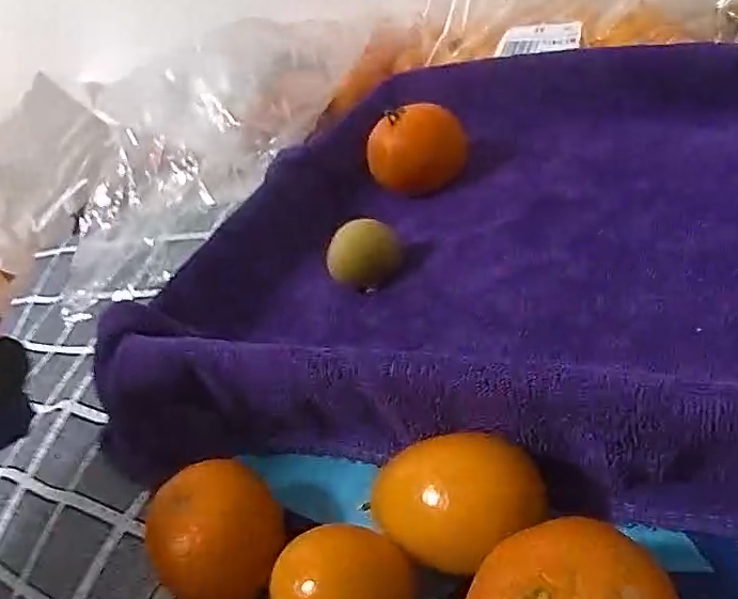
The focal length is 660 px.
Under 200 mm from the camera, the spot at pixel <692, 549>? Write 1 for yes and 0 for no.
1
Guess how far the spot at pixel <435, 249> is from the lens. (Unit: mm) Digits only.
246
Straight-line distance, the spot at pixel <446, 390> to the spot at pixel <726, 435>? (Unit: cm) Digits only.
6.0
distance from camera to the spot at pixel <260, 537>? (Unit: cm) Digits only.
15.6
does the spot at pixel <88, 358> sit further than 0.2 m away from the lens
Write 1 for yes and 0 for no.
1
